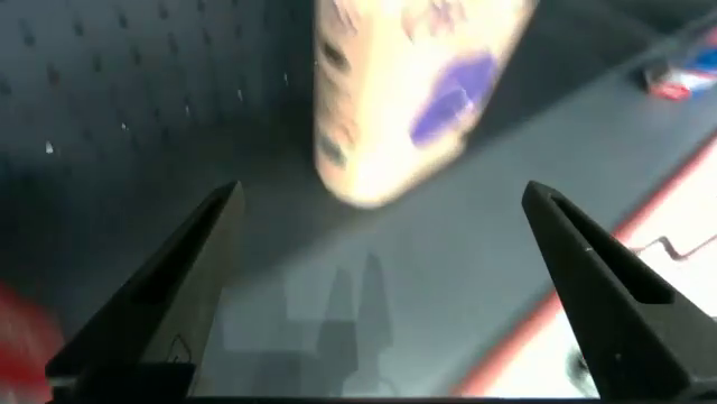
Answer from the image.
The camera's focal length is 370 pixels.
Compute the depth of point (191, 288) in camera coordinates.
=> Roughly 8.4 centimeters.
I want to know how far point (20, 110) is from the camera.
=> 22.0 centimeters from the camera.
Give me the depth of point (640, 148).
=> Looks like 39.5 centimeters.
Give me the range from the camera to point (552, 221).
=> The camera is 10.6 centimeters from point (552, 221).
